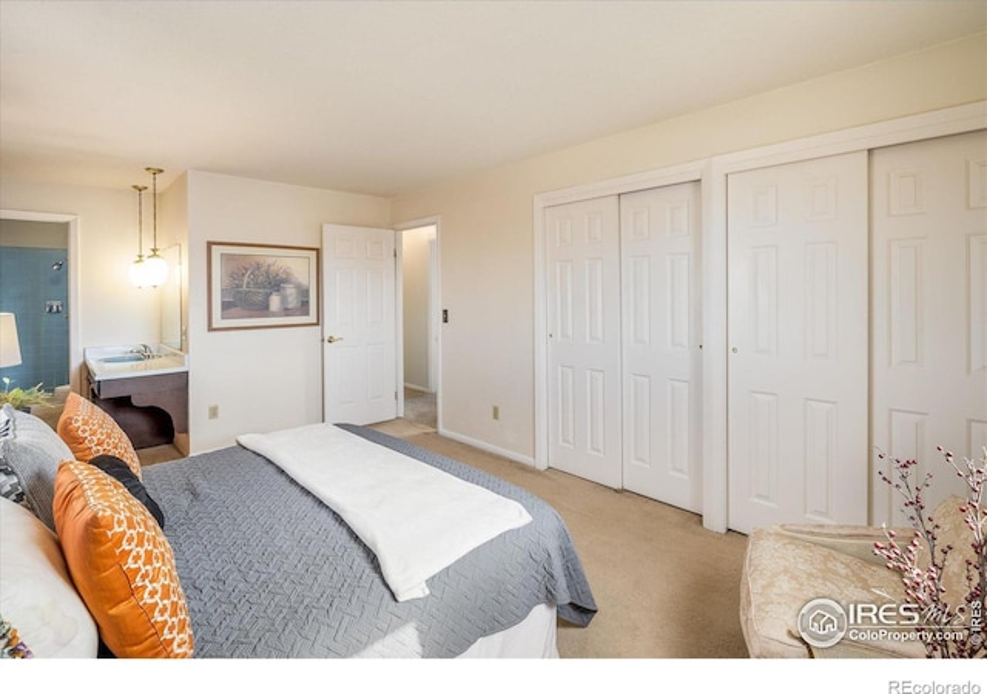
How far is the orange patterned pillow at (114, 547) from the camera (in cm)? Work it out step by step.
Opposite edges: (87, 463), (153, 658)
Physical size ≈ 40.7 cm
Apparent size = √((153 - 87)² + (658 - 463)²) = 206 px
Focal length ≈ 490 px
Distance from the camera = focal length × physical size / apparent size = 490 × 40.7 / 206 = 96.8 cm
